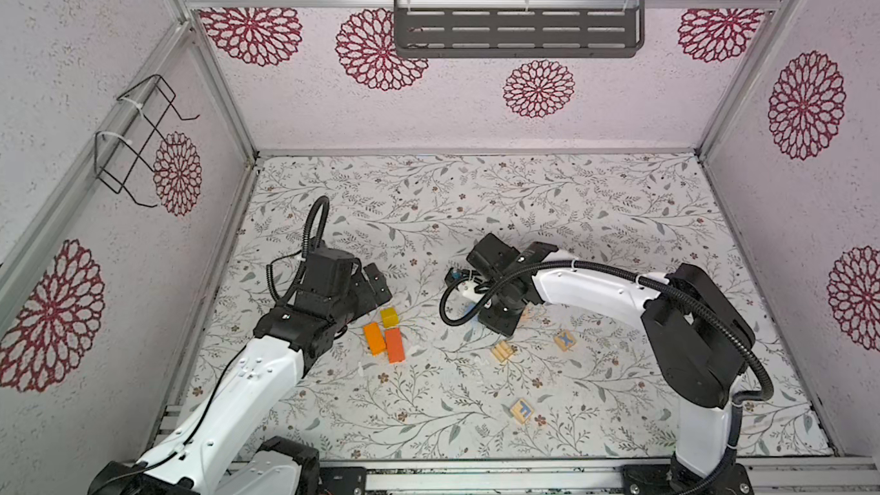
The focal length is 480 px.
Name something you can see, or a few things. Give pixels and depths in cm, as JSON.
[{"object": "red rectangular block", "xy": [392, 337], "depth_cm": 92.1}, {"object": "striped wooden cube block", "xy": [500, 351], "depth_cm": 89.3}, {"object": "blue picture cube block", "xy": [521, 410], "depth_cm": 82.4}]
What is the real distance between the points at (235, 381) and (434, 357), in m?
0.45
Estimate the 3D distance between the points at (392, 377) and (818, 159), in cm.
90.0
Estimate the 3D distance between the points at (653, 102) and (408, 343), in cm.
80.5
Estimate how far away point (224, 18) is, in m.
0.99
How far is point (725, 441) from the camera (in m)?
0.60
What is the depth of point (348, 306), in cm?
71.9
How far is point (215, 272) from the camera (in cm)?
105.5
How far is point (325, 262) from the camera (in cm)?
63.7
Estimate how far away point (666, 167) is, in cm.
121.3
